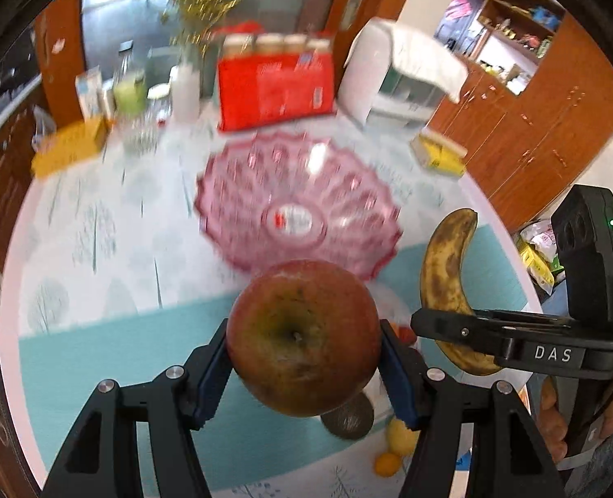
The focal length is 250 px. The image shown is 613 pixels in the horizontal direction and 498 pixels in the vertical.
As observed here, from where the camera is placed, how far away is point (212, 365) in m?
0.077

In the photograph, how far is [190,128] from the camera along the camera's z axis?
0.444m

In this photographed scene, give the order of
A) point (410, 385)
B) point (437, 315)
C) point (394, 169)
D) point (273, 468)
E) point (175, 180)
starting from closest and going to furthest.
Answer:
point (410, 385) → point (437, 315) → point (273, 468) → point (175, 180) → point (394, 169)

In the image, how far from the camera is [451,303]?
145mm

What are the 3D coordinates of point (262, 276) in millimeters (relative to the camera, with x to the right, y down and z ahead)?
(-16, 10, 93)

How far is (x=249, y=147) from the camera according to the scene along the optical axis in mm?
358

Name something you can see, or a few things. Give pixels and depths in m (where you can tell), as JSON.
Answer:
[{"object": "white appliance", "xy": [397, 80], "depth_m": 0.457}, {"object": "avocado", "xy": [346, 418], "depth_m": 0.207}, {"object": "red apple", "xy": [303, 338], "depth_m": 0.080}, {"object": "yellow box", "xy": [70, 150]}, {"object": "empty pink glass bowl", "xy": [296, 203]}, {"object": "red box", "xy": [274, 91], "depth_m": 0.426}]

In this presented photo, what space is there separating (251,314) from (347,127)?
0.595 metres

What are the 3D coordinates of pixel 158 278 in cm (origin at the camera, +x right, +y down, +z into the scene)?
(-19.0, 3.7, 28.1)

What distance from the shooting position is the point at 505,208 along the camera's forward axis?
148.0cm

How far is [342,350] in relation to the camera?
0.259 feet

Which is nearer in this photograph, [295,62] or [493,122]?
[295,62]

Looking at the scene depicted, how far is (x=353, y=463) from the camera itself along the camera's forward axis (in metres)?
0.217

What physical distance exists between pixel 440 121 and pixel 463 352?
2.368 metres

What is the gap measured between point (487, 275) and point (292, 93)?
55.9cm

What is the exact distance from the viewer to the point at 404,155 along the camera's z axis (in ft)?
1.866

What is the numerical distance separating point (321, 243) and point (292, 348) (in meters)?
0.290

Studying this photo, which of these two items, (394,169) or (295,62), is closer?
(295,62)
